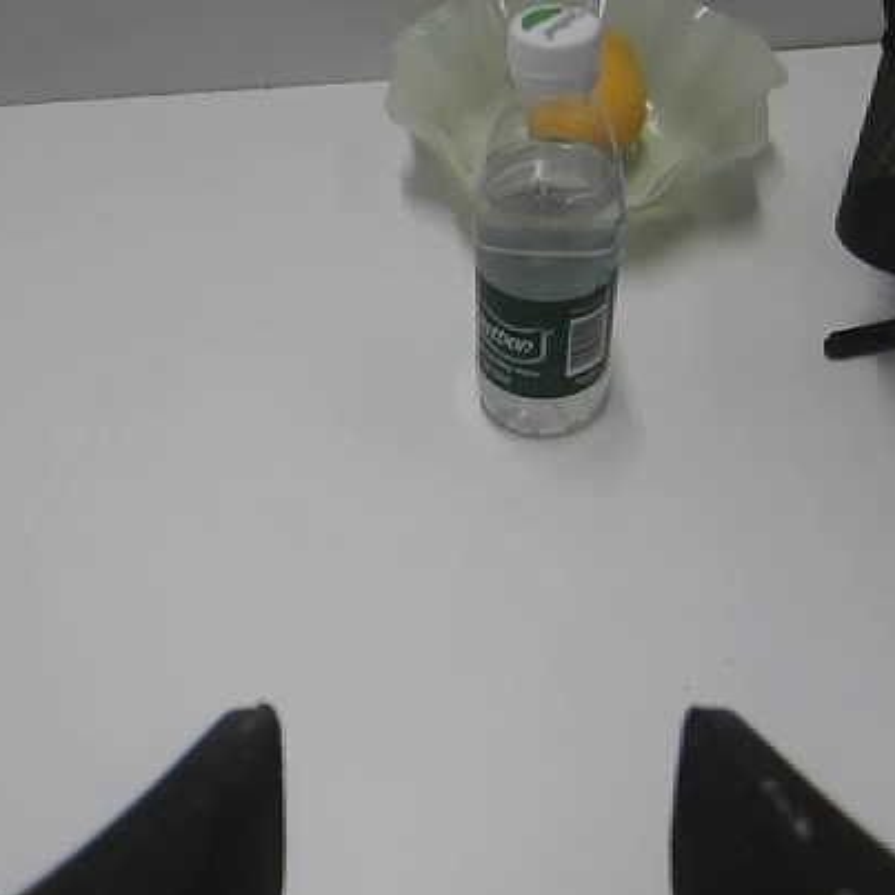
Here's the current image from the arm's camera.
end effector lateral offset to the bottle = 3.2 centimeters right
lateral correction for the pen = 19.1 centimeters right
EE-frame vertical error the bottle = 4.1 centimeters up
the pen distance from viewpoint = 50.9 centimeters
